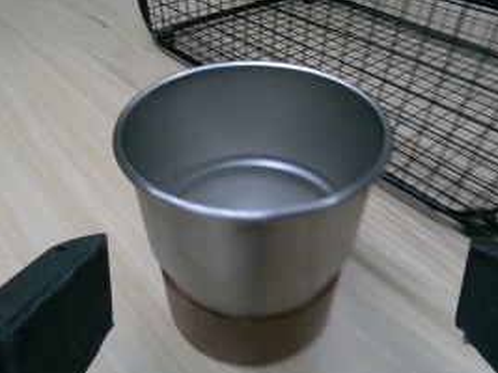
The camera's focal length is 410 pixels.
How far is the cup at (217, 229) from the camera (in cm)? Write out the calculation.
Real span ≈ 10.6 cm
Edge pixels: (179, 330), (282, 63)
Span in the image = √((282 − 179)² + (330 − 63)²) = 286 px
Depth = focal length × real span / span in the image = 410 × 10.6 / 286 = 15.2 cm
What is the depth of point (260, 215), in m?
0.092
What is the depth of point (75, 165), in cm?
24.0
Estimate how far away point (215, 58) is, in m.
0.336
